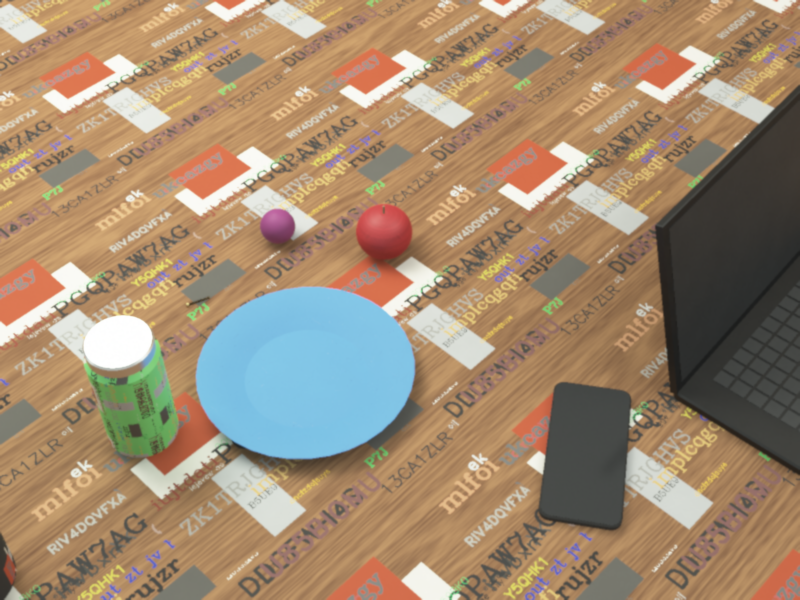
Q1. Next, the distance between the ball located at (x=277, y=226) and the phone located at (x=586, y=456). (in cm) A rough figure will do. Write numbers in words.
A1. Forty-three centimetres

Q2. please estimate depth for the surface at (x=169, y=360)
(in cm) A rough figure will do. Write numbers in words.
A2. One hundred twenty-two centimetres

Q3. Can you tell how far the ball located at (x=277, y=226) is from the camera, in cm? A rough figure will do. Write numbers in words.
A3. One hundred thirty centimetres

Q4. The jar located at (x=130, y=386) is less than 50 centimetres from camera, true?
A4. No

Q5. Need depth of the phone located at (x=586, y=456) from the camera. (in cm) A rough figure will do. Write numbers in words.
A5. One hundred twelve centimetres

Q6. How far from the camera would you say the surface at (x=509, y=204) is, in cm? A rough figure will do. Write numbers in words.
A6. One hundred thirty-seven centimetres

